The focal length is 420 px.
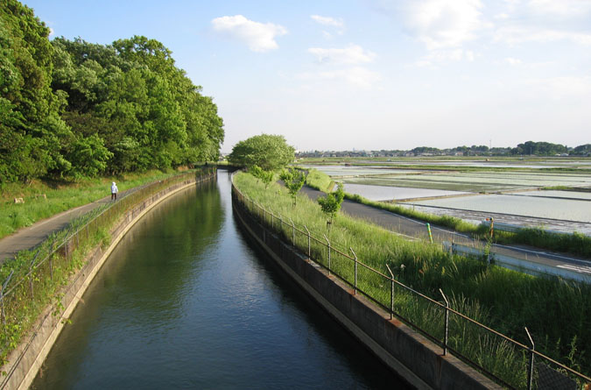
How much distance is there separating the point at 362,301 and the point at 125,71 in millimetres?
57737

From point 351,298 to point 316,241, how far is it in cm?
446

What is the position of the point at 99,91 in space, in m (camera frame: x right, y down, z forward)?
(-22.23, -11.71, 47.38)

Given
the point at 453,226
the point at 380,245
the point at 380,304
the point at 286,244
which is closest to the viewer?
the point at 380,304

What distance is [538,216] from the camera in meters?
33.5

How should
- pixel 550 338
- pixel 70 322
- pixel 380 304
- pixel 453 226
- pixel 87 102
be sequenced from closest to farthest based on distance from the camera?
1. pixel 550 338
2. pixel 380 304
3. pixel 70 322
4. pixel 453 226
5. pixel 87 102

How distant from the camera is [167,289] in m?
16.6

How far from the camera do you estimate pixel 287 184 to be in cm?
3341

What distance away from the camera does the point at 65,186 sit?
3825cm

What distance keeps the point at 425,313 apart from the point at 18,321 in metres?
9.54

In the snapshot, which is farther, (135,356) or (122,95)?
(122,95)

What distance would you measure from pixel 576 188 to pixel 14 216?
199ft

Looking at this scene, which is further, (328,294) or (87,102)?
(87,102)

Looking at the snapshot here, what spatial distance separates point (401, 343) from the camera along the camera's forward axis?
30.9 ft

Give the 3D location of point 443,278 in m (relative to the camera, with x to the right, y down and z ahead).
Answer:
(4.45, 2.50, 12.56)

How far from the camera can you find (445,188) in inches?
2314

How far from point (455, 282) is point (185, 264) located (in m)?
13.0

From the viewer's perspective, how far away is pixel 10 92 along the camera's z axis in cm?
2653

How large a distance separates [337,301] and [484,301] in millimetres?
4237

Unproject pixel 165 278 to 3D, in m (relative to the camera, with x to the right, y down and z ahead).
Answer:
(-5.65, 3.60, 18.11)

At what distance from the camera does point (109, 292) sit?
53.8 ft

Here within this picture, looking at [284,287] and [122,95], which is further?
[122,95]

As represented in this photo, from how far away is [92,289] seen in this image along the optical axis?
16.7 meters
